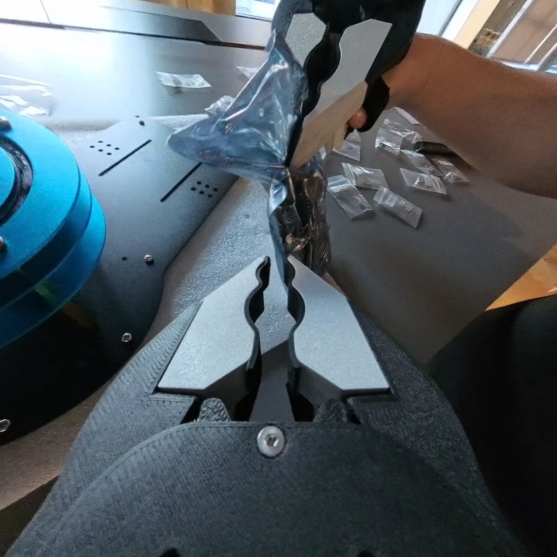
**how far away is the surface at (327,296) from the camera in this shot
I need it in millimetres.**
99 millimetres

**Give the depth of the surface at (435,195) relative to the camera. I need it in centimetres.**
32.3 centimetres

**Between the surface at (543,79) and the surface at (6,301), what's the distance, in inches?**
15.7 inches

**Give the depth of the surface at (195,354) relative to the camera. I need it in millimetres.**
74 millimetres

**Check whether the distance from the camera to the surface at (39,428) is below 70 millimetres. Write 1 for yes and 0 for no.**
0

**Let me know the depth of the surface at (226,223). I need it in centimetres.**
20.4 centimetres

